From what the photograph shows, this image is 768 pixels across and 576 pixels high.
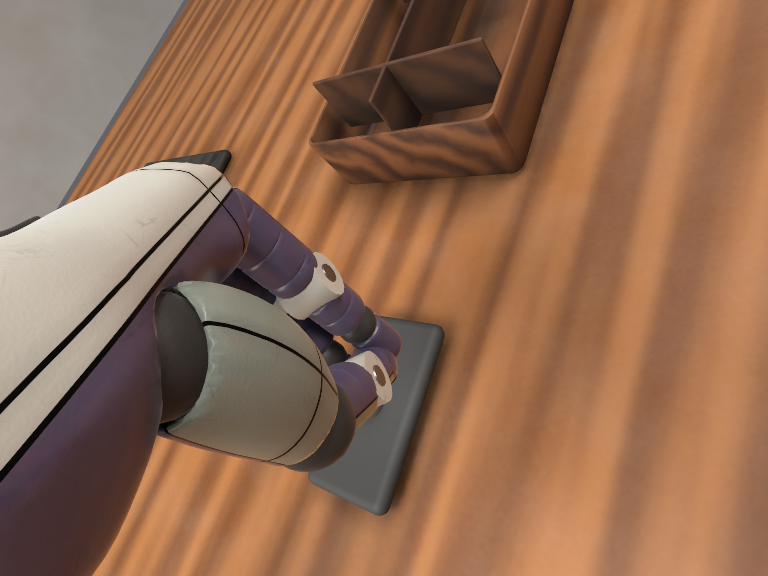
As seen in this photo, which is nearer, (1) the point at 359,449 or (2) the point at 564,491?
(2) the point at 564,491

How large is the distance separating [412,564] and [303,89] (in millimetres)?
478

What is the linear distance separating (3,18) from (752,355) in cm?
435.4

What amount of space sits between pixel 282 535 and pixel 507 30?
0.401m

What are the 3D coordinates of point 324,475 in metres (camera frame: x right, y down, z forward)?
(-0.034, 0.108, 0.285)

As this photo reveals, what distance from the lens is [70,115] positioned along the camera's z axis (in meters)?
3.534

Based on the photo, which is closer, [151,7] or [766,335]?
[766,335]

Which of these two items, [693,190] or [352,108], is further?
[352,108]

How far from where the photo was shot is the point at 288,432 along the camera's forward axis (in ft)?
0.316

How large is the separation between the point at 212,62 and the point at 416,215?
1.851ft

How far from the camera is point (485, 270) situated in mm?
307

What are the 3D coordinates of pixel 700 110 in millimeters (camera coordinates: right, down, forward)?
(175, -98, 274)

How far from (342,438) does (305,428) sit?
0.051 ft

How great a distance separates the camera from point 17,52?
3270 mm

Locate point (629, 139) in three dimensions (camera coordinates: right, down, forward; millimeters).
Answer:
(144, -87, 291)

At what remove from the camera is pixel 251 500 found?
331mm

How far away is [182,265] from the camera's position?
0.291 ft

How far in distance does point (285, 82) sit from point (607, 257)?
1.488ft

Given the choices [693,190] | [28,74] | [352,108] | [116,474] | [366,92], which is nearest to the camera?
[116,474]

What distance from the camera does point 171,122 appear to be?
0.738 m

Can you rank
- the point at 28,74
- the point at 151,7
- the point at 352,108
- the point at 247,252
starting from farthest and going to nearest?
the point at 151,7
the point at 28,74
the point at 352,108
the point at 247,252

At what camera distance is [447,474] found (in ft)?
0.864

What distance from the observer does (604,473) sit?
0.731ft
